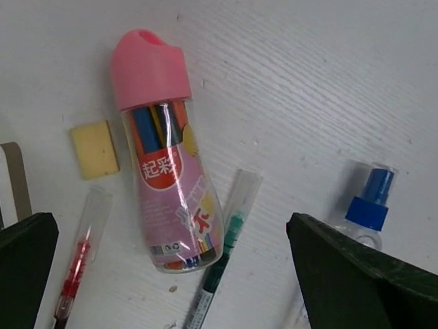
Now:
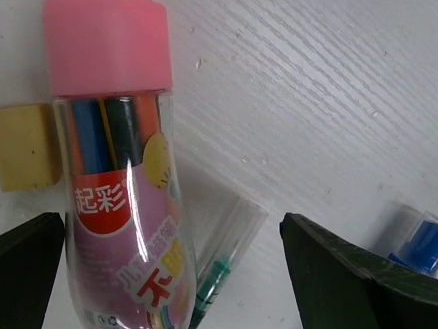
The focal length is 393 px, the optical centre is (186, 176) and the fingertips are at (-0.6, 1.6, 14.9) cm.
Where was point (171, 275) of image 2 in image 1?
[208, 213]
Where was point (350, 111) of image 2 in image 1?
[308, 101]
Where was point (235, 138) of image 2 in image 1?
[233, 129]
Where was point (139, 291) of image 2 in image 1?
[191, 223]
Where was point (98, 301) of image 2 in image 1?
[164, 235]
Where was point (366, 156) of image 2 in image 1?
[325, 131]
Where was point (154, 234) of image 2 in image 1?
[195, 186]
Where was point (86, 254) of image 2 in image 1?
[152, 205]
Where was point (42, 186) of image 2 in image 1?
[111, 173]
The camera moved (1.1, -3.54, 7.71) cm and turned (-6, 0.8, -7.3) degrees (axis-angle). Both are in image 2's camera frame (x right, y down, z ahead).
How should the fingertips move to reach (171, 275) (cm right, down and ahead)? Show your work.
In image 1: (208, 213)
Lens distortion: small
Without the rotation = (208, 213) rotated by (6, -0.8, 7.3) degrees = (200, 174)
Parallax in y = 174 − 275 = -101 px
Pixels from centre = 174 − 176 = -2 px
Depth = (focal length × move down − pixels from centre × move ahead) ÷ parallax = (393 × (-3.54) − (-2) × 7.71) ÷ (-101) = (-1391.22 − (-15.42)) ÷ (-101) = -1375.8 ÷ (-101) = 13.6 cm
Right of the camera = (x − centre x) × depth ÷ focal length = (171 − 186) × 13.6 ÷ 393 = -0.5 cm
Down from the camera = (y − centre y) × depth ÷ focal length = (275 − 176) × 13.6 ÷ 393 = 3.4 cm
Offset = (right, down, depth) − fingertips = (-0.5, 3.4, 13.6) − (-0.6, 1.6, 14.9) = (0.1, 1.8, -1.3) cm
Between the fingers? yes
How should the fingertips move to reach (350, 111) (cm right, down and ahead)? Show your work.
In image 1: (308, 101)
Lens distortion: small
Without the rotation = (308, 101) rotated by (6, -0.8, 7.3) degrees = (316, 74)
Parallax in y = 74 − 111 = -37 px
Pixels from centre = 74 − 176 = -102 px
Depth = (focal length × move down − pixels from centre × move ahead) ÷ parallax = (393 × (-3.54) − (-102) × 7.71) ÷ (-37) = (-1391.22 − (-786.42)) ÷ (-37) = -604.8 ÷ (-37) = 16.3 cm
Right of the camera = (x − centre x) × depth ÷ focal length = (350 − 186) × 16.3 ÷ 393 = 6.8 cm
Down from the camera = (y − centre y) × depth ÷ focal length = (111 − 176) × 16.3 ÷ 393 = -2.7 cm
Offset = (right, down, depth) − fingertips = (6.8, -2.7, 16.3) − (-0.6, 1.6, 14.9) = (7.4, -4.3, 1.4) cm
Between the fingers? no
